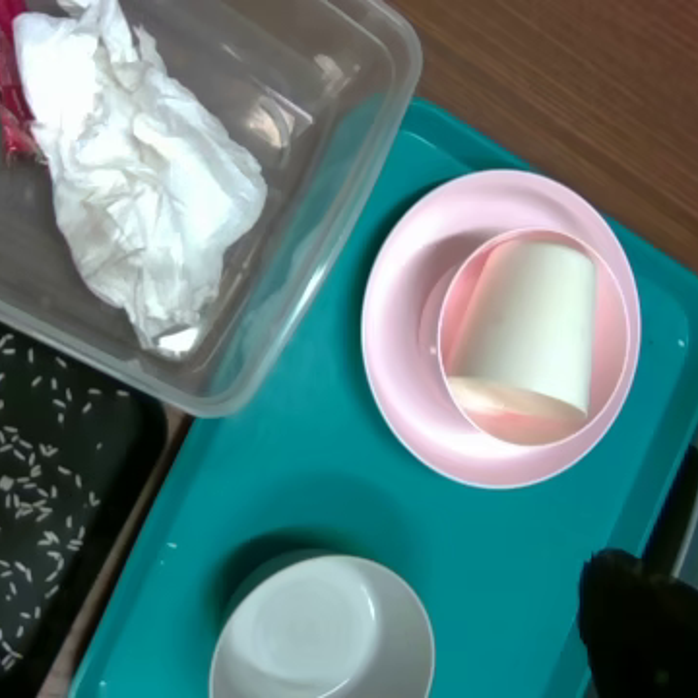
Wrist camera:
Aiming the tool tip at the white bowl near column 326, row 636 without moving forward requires 1.0 inches to the right and 9.4 inches down.
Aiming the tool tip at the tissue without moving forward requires 2.3 inches to the left and 0.5 inches up.
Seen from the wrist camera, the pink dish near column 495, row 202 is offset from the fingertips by 5.0 inches to the right.
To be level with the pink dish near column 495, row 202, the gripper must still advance 12.1 inches.
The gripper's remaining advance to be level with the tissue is 9.1 inches.
